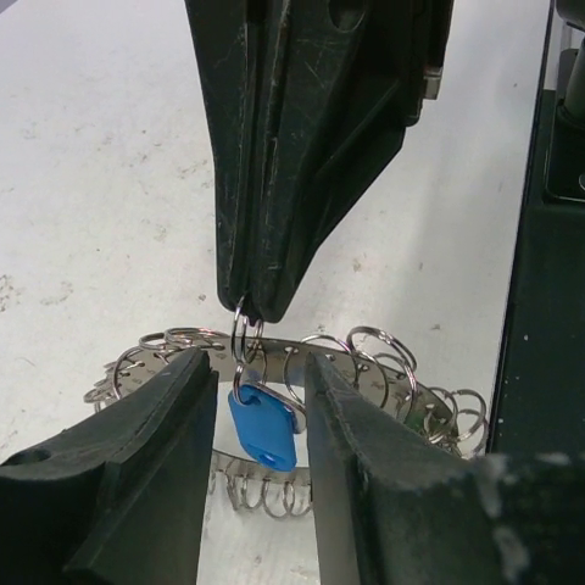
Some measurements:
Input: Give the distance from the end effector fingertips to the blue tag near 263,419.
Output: 2.0 centimetres
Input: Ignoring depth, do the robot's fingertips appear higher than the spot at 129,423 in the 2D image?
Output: yes
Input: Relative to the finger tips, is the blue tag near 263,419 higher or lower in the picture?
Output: lower
